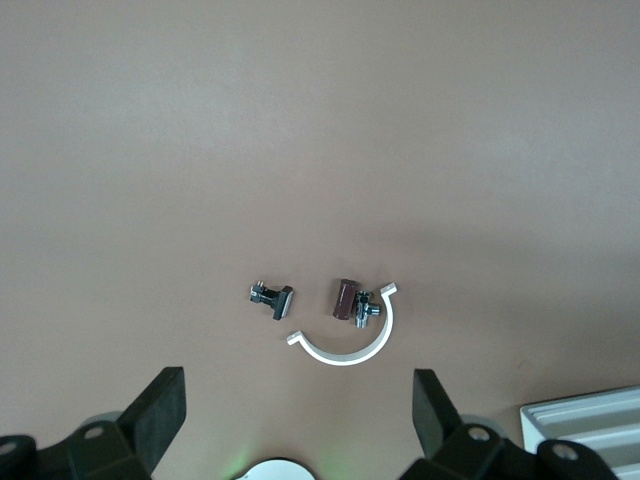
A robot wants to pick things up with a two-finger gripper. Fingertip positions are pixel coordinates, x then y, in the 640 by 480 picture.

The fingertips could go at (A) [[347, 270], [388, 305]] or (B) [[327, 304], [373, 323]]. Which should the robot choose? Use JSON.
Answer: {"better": "B", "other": "slips"}

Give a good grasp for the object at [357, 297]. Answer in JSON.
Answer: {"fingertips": [[342, 323], [362, 276]]}

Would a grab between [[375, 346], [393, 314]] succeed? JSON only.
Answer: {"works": false, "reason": "too_narrow"}

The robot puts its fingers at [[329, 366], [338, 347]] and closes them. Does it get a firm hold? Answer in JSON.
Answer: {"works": true}

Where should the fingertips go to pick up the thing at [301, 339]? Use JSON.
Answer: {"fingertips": [[369, 331], [380, 355]]}

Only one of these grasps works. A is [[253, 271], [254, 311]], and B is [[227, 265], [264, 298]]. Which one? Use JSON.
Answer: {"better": "A", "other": "finger_hits_object"}

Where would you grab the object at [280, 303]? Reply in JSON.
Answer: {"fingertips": [[267, 313], [296, 284]]}

